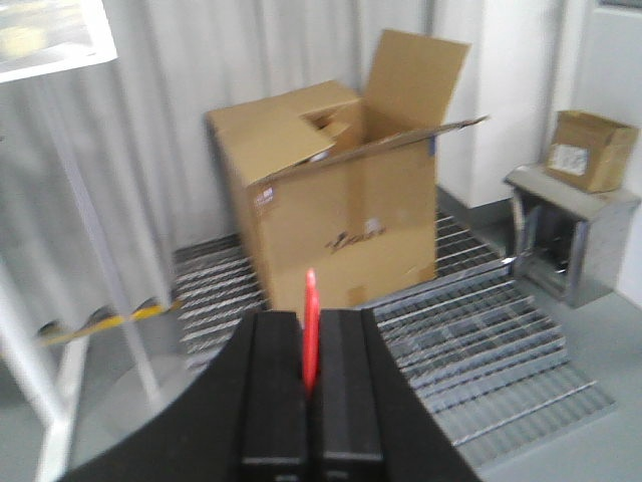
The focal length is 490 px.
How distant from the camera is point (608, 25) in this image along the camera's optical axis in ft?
4.716

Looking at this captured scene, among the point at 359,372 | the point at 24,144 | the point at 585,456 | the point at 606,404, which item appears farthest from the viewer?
the point at 24,144

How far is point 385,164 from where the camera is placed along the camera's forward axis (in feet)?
3.972

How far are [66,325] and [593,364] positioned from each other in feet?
5.469

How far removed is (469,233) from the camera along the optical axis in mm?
1656

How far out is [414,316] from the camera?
140.1cm

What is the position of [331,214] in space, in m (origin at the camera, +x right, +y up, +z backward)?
(0.054, 0.010, -1.219)

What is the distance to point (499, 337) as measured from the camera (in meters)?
1.353

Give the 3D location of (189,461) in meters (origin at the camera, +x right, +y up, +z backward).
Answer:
(-0.016, -0.033, -0.067)

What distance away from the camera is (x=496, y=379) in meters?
1.296

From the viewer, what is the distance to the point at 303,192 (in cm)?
116.3

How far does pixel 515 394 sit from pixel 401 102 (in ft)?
2.764

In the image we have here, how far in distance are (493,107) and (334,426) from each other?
1876 millimetres

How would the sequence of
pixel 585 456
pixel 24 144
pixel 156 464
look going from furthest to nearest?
pixel 24 144
pixel 585 456
pixel 156 464

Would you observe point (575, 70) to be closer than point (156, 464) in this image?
No

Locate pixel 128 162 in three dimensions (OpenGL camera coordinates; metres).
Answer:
(-0.573, 0.178, -1.574)

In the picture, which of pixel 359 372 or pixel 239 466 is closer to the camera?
pixel 239 466

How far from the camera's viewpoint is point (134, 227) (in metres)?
1.650

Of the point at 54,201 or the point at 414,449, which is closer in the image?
the point at 414,449

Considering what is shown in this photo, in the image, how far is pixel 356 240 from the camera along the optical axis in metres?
1.282

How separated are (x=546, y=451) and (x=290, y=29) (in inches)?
55.02

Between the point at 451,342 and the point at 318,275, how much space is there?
408mm

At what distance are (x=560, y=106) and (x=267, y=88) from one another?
1.003m
